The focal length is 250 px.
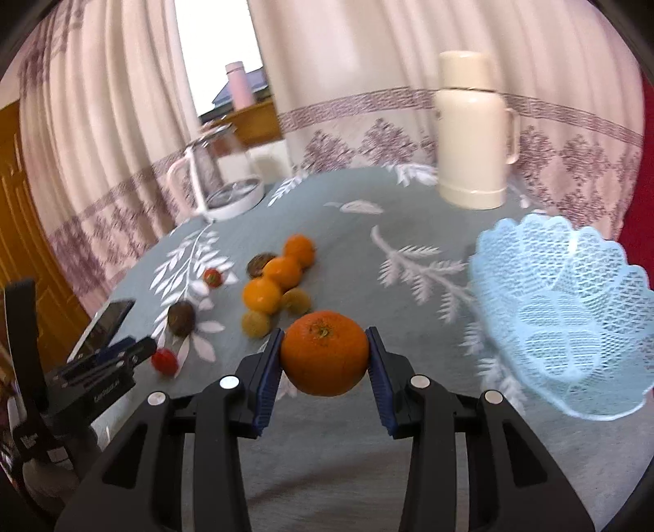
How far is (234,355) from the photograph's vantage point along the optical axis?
0.217m

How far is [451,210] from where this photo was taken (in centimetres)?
33.4

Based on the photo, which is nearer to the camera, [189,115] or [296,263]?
[296,263]

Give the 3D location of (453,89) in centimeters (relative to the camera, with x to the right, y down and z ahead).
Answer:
(18.5, -25.9, 25.6)

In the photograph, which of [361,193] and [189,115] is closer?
[361,193]

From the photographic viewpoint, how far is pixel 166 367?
0.652 ft

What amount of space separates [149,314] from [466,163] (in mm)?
508

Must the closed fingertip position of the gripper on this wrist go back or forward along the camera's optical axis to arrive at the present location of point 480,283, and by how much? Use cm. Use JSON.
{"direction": "forward", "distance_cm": 3.6}

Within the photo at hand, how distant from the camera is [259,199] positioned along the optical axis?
52.5 centimetres

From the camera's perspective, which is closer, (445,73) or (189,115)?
(445,73)

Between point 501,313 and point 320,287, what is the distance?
0.182 m

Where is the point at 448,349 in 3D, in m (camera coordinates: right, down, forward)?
(0.097, 0.063, 0.174)

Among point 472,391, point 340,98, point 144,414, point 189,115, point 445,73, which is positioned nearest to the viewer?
point 144,414

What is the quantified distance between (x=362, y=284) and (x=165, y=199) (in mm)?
778

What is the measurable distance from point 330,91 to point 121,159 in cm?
73.3

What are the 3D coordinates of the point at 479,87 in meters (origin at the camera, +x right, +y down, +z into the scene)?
(0.215, -0.253, 0.230)

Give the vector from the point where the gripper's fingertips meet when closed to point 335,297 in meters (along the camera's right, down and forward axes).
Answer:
(0.010, -0.009, 0.122)

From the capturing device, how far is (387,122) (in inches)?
19.72

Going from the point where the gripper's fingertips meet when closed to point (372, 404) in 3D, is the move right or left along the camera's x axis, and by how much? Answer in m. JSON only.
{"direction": "right", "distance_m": 0.032}

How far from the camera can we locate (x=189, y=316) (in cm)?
24.9

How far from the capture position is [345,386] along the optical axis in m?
0.096

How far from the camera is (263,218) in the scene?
44.4 centimetres

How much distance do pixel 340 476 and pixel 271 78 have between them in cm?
66.9

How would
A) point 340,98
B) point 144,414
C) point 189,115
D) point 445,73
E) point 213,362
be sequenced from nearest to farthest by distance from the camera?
point 144,414, point 213,362, point 445,73, point 340,98, point 189,115

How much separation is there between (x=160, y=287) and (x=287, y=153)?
1.420 feet

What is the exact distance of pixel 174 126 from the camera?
56.1 cm

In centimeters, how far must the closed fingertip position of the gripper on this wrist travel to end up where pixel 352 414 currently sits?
7.1
